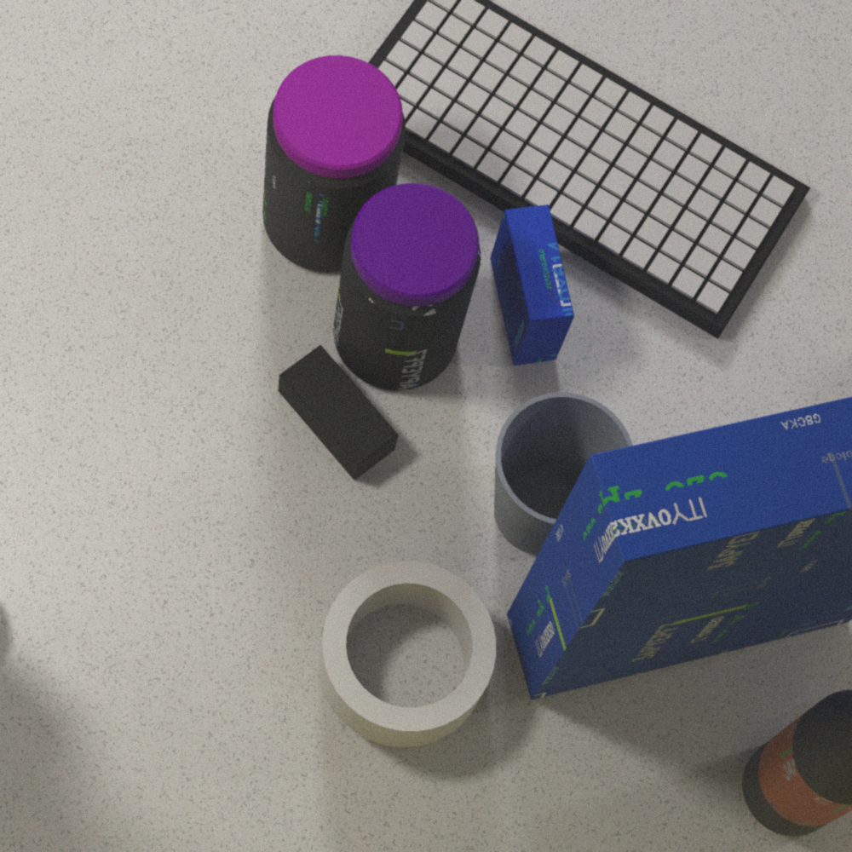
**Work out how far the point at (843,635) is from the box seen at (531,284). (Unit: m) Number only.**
0.30

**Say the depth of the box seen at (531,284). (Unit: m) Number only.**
1.26

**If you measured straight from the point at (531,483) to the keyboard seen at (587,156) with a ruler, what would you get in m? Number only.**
0.23

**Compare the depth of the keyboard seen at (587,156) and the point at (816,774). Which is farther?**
keyboard seen at (587,156)

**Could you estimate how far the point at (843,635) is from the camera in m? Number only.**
1.28

